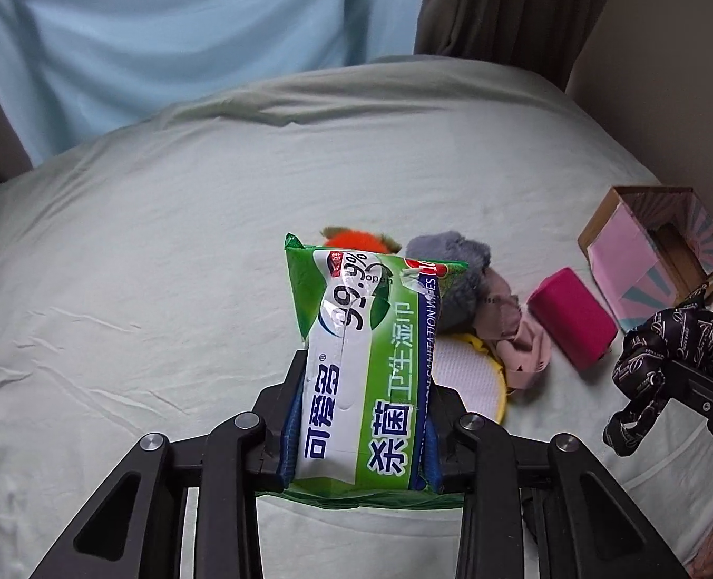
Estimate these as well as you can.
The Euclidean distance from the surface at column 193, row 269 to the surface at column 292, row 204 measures 6.3 inches.
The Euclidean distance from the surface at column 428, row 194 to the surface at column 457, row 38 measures 19.9 inches.
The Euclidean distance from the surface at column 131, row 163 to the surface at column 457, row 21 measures 30.4 inches.
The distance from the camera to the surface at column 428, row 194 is 17.5 inches.
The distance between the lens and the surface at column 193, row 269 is 13.8 inches.
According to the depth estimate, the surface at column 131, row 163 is 18.9 inches from the camera.
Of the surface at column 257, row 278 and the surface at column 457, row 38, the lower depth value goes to the surface at column 257, row 278.
